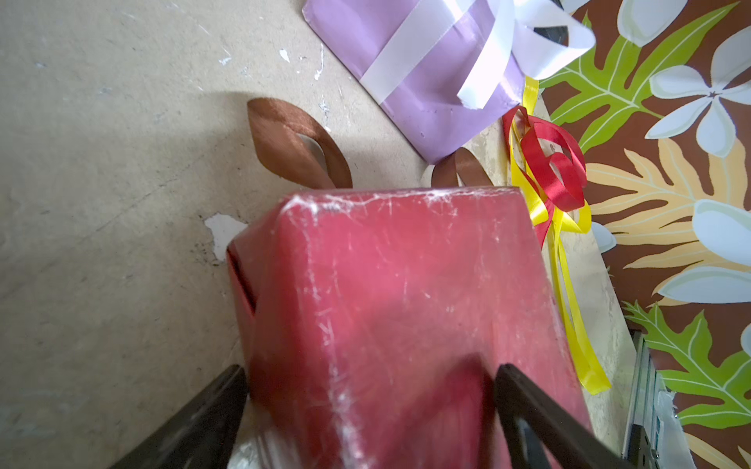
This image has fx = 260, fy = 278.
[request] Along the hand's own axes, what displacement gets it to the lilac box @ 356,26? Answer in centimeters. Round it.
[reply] 1 centimetre left, 12 centimetres up and 14 centimetres forward
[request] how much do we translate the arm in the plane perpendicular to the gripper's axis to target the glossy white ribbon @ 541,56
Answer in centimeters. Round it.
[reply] 10 centimetres right and 11 centimetres up
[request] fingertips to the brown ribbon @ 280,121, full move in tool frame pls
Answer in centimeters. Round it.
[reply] 5 centimetres left, 7 centimetres up and 8 centimetres forward
